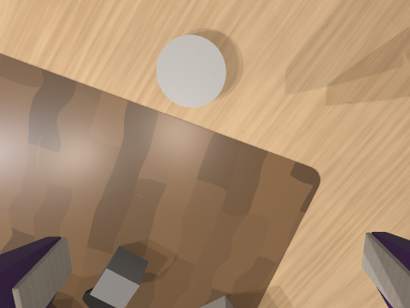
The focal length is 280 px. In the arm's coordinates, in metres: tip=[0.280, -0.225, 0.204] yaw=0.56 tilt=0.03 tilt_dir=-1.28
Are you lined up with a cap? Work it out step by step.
Cap: pixel (190, 71)
Where the gripper would land: (216, 148)
Offset right in the image: about -0.017 m
Offset up in the image: about 0.056 m
Image right, in the arm's axes = (cos(yaw), sin(yaw)) = (cos(0.56), sin(0.56)) = (0.847, 0.531)
Image up, in the arm's axes = (-sin(yaw), cos(yaw)) = (-0.531, 0.847)
Move = offset right * image right + offset up * image up = -0.017 * (0.847, 0.531) + 0.056 * (-0.531, 0.847) = (-0.044, 0.038) m
Goal = tip + move = (0.280, -0.225) + (-0.044, 0.038) = (0.236, -0.187) m
Distance to move = sqrt((-0.044)^2 + 0.038^2) = 0.058 m
Lined up (within 0.02 m)? 0.058 >= 0.02, so no
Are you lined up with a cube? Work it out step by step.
Cube: pixel (119, 278)
Where the gripper would land: (216, 148)
Offset right in the image: about -0.075 m
Offset up in the image: about -0.093 m
Image right, in the arm's axes = (cos(yaw), sin(yaw)) = (cos(0.56), sin(0.56)) = (0.847, 0.531)
Image up, in the arm's axes = (-sin(yaw), cos(yaw)) = (-0.531, 0.847)
Move = offset right * image right + offset up * image up = -0.075 * (0.847, 0.531) + (-0.093) * (-0.531, 0.847) = (-0.014, -0.119) m
Goal = tip + move = (0.280, -0.225) + (-0.014, -0.119) = (0.266, -0.344) m
Distance to move = sqrt((-0.014)^2 + (-0.119)^2) = 0.120 m
Lined up (within 0.02 m)? 0.120 >= 0.02, so no
